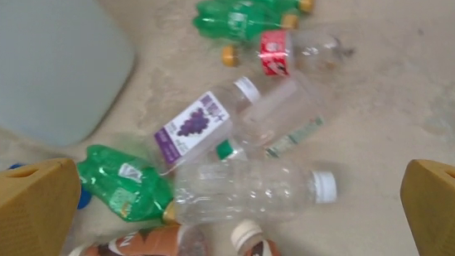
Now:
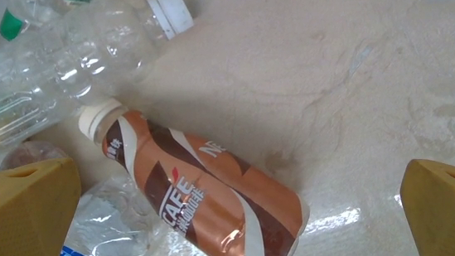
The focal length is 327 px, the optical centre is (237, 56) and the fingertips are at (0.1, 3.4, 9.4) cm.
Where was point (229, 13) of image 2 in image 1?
[360, 204]
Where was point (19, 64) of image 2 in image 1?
[229, 176]
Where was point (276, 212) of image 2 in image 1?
out of view
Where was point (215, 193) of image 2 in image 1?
out of view
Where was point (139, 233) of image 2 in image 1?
out of view
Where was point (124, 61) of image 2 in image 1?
[286, 204]
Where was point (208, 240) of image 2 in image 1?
out of view
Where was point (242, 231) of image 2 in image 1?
out of view
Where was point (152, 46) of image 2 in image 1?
[303, 202]
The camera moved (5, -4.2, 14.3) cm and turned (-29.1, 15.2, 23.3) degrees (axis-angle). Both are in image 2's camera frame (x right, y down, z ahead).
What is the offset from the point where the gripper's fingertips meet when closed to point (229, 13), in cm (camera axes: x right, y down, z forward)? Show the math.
Match in image 1: (360, 204)
Lens distortion: small
Corrected for the turn = (360, 204) rotated by (29.1, -15.2, -23.3) degrees = (275, -7)
Shift in x = 275 - 229 = 46 px
Pixels from centre = 275 - 237 = 38 px
Depth = (focal length · move right - pixels from centre · move ahead) / shift = (327 · 5 - 38 · 14.3) / 46 = (1635 - 543.4) / 46 = 1091.6 / 46 = 23.7 cm
Right of the camera = (x - centre x) · depth / focal length = (229 - 237) · 23.7 / 327 = -0.6 cm
Down from the camera = (y - centre y) · depth / focal length = (13 - 56) · 23.7 / 327 = -3.1 cm
From the fingertips = (right, down, depth) - fingertips = (-0.6, -3.1, 23.7) - (0.1, 3.4, 9.4) = (-0.7, -6.5, 14.3) cm
Between the fingers? no
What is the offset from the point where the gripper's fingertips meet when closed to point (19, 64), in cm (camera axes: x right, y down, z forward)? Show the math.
Match in image 1: (229, 176)
Lens distortion: small
Corrected for the turn = (229, 176) rotated by (29.1, -15.2, -23.3) degrees = (157, 20)
Shift in x = 157 - 19 = 138 px
Pixels from centre = 157 - 237 = -80 px
Depth = (focal length · move right - pixels from centre · move ahead) / shift = (327 · 5 - (-80) · 14.3) / 138 = (1635 - (-1144)) / 138 = 2779 / 138 = 20.1 cm
Right of the camera = (x - centre x) · depth / focal length = (19 - 237) · 20.1 / 327 = -13.4 cm
Down from the camera = (y - centre y) · depth / focal length = (64 - 56) · 20.1 / 327 = 0.5 cm
From the fingertips = (right, down, depth) - fingertips = (-13.4, 0.5, 20.1) - (0.1, 3.4, 9.4) = (-13.5, -2.9, 10.7) cm
Between the fingers? no
